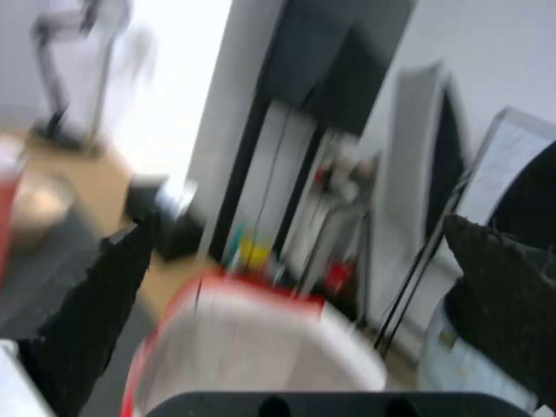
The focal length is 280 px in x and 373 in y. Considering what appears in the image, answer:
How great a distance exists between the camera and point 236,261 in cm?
105.8

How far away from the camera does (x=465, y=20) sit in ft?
7.71

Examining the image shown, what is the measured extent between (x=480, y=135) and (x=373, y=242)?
1.13 meters

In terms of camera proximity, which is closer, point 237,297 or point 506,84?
point 237,297

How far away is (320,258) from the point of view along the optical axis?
2.17m

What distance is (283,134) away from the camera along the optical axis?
1.14 metres

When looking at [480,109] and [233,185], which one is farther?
[480,109]

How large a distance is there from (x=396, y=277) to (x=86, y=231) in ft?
8.48

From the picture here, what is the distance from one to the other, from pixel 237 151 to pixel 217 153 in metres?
0.09

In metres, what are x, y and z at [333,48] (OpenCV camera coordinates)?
(0.195, -0.422, 0.985)

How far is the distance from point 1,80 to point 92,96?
0.42 m

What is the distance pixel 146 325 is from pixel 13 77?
121.5 cm

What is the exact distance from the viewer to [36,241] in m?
0.61

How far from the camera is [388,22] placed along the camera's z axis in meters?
1.19

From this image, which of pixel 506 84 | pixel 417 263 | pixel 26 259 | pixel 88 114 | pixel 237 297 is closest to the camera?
pixel 237 297

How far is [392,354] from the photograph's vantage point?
8.126 feet

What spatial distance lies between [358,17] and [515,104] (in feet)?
6.45

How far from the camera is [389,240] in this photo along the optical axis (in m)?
2.71

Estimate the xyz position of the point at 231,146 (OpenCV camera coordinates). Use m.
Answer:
(-0.168, -0.164, 0.994)

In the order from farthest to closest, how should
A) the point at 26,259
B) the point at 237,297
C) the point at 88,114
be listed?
the point at 88,114 > the point at 26,259 > the point at 237,297

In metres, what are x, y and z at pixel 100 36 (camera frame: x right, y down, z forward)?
(-0.683, -0.492, 1.064)

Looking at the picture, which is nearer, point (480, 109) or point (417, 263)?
point (417, 263)

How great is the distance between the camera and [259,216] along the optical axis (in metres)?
1.26
